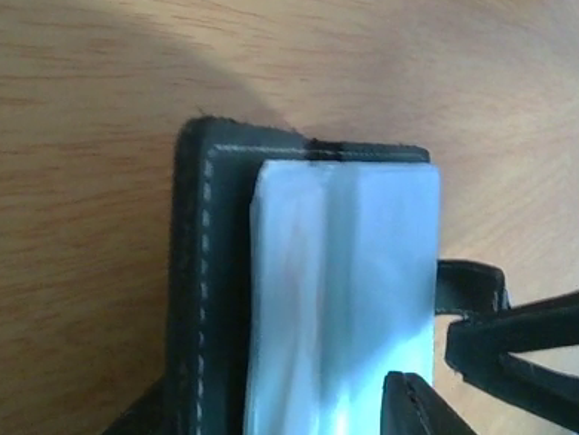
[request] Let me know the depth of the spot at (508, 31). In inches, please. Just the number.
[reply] 10.6
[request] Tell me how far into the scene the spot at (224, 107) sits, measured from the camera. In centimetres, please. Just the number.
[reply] 12.6
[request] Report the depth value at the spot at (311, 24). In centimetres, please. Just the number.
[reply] 14.7
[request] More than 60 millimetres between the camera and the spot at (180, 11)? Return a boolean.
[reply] true
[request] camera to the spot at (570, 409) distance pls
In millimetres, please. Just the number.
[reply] 161
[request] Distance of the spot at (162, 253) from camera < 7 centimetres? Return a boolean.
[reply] false
